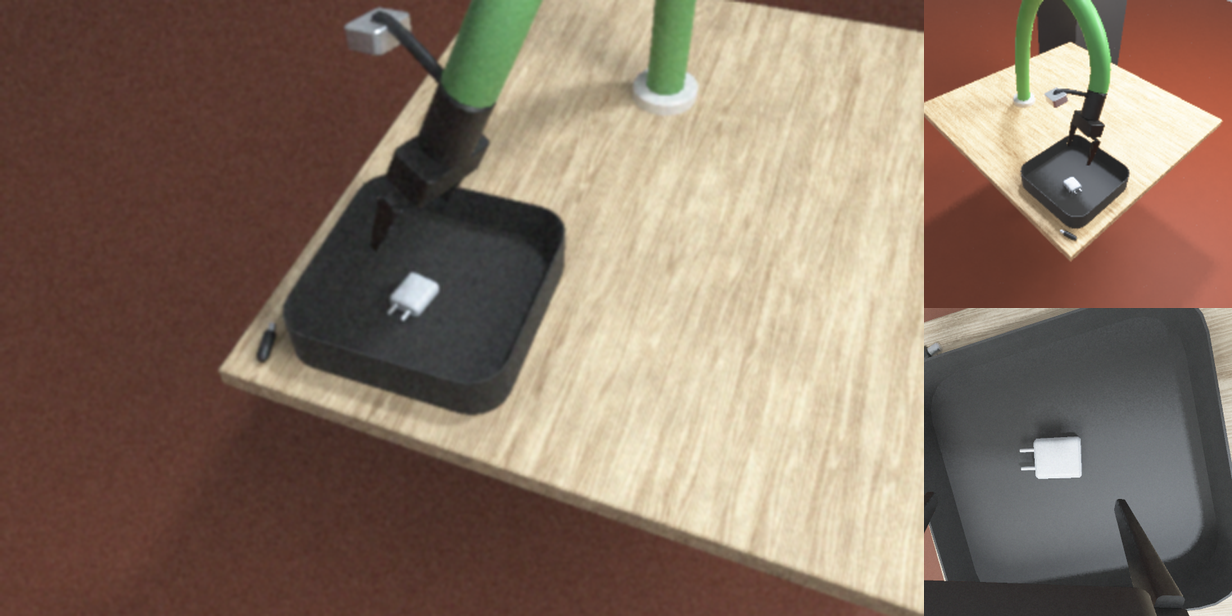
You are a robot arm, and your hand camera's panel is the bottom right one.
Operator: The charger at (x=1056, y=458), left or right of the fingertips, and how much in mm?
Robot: Right: 21 mm
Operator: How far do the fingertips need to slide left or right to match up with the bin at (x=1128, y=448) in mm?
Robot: Right: 94 mm
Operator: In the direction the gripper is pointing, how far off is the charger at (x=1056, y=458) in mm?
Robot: 119 mm
